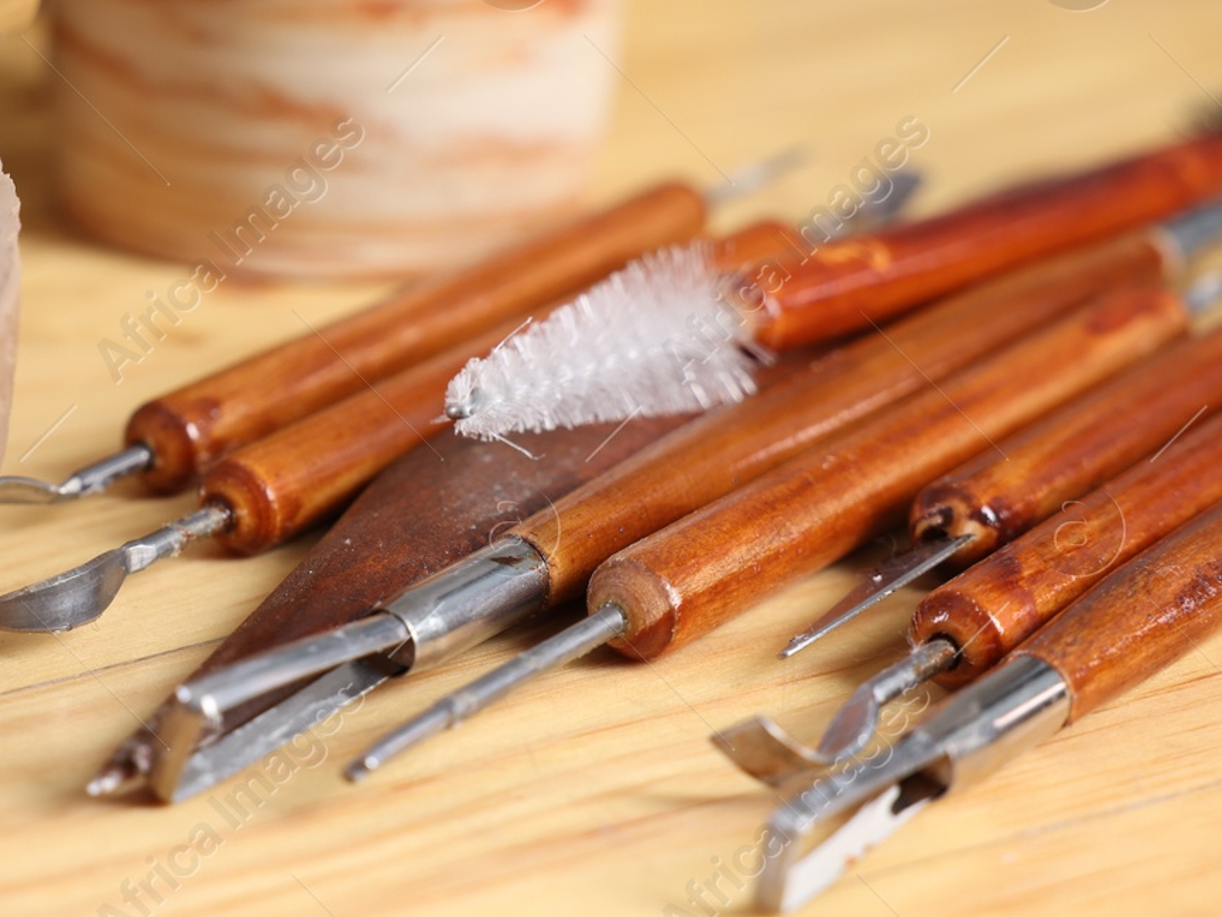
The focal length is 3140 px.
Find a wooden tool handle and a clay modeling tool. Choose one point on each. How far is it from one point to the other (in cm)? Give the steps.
Wooden tool handle: at (818, 406), depth ~ 37.2 cm
Clay modeling tool: at (622, 515), depth ~ 34.9 cm
Difference in the image plane ~ 2.8 cm
Depth difference = 37.2 - 34.9 = 2.3 cm
Distance = sqrt(difference in the image plane**2 + depth difference**2) = sqrt(2.8**2 + 2.3**2) = 3.6 cm
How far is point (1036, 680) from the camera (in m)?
0.324
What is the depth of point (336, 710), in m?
0.326
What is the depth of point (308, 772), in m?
0.327
